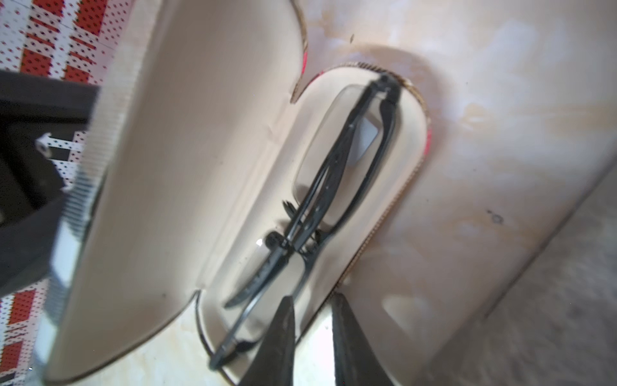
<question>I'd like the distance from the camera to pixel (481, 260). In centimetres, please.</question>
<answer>Looks like 7.8 cm.</answer>
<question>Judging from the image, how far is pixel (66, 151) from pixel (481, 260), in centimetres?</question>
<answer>Around 49.8 cm, point to point.</answer>
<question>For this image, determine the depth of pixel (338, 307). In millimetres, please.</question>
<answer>Roughly 87 mm.</answer>
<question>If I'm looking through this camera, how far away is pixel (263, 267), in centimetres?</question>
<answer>About 11.2 cm from the camera.</answer>
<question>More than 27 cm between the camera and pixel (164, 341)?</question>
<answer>no</answer>
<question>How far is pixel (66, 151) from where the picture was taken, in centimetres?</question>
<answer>32.3 cm.</answer>
